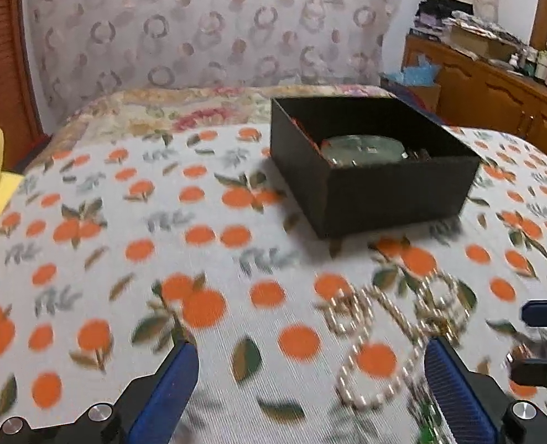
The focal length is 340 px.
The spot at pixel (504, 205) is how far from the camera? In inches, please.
10.6 inches

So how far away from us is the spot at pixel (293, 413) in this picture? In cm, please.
13.3 centimetres

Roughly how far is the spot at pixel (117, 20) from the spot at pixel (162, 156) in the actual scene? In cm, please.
187.1 centimetres

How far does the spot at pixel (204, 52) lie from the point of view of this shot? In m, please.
1.842 metres

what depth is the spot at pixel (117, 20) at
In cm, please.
157.5 centimetres

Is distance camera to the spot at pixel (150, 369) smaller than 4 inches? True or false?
False

